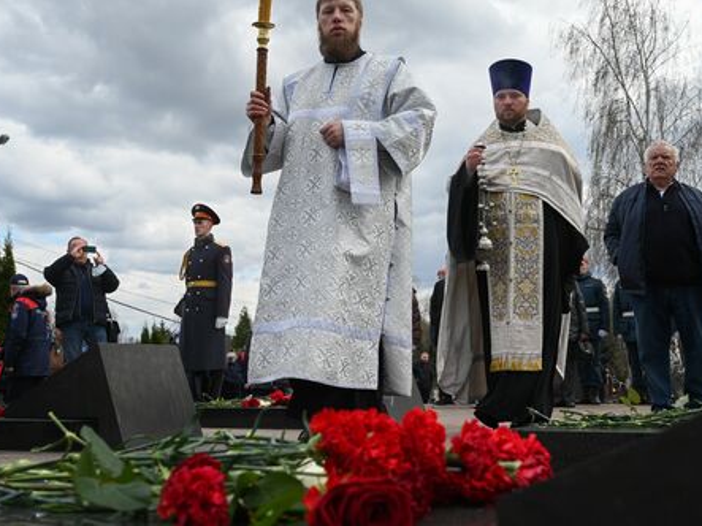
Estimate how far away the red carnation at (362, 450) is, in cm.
230.1
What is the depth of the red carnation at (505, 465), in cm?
257.4
